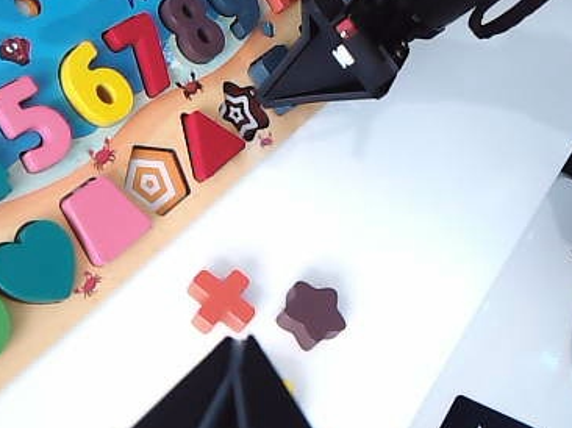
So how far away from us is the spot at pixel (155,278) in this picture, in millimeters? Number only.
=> 383
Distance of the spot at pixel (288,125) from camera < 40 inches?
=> yes
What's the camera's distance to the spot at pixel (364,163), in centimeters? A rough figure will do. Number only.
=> 50
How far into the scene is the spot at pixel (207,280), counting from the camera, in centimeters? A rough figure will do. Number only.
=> 39
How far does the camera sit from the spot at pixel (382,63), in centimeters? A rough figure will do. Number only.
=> 32
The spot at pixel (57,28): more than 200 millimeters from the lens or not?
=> yes
